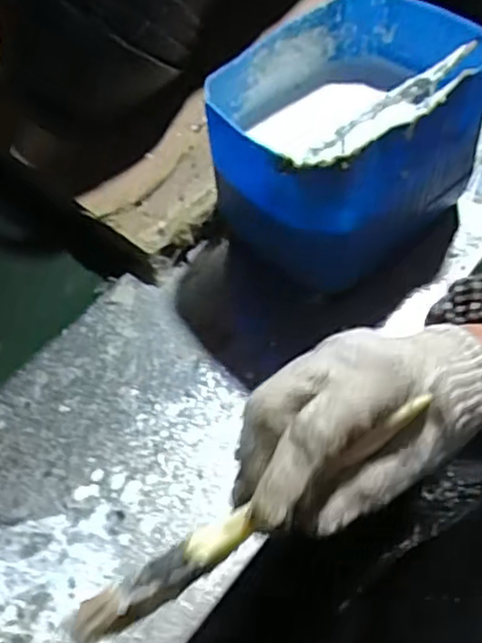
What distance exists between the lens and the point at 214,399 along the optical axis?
0.46 metres

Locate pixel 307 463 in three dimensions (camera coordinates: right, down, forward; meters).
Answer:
(0.026, 0.056, 0.266)

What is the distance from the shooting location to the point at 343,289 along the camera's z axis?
50.3cm

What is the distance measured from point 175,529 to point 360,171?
0.802 feet

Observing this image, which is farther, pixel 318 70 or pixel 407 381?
pixel 318 70

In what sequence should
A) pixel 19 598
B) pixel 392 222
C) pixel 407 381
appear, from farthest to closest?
pixel 392 222
pixel 19 598
pixel 407 381

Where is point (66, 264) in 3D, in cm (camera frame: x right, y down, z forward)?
(-14.3, -4.7, 55.5)

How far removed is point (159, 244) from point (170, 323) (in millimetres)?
67

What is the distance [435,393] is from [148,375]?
23.5 centimetres

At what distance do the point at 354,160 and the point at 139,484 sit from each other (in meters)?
0.24

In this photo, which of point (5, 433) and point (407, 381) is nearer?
point (407, 381)

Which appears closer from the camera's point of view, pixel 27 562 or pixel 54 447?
pixel 27 562

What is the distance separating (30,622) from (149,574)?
0.15 m

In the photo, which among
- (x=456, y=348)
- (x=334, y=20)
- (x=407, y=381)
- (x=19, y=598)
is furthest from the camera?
(x=334, y=20)

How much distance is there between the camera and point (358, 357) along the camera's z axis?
29.2 cm

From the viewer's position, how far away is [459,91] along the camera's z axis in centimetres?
44.8

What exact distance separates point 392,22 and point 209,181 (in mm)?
189

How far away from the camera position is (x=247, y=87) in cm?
51.4

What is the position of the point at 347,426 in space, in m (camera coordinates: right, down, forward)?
(0.042, 0.042, 0.266)

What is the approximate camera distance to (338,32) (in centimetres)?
54.3

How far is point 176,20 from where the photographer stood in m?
0.56

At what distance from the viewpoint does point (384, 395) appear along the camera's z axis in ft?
0.91

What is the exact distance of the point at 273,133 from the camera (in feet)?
1.76
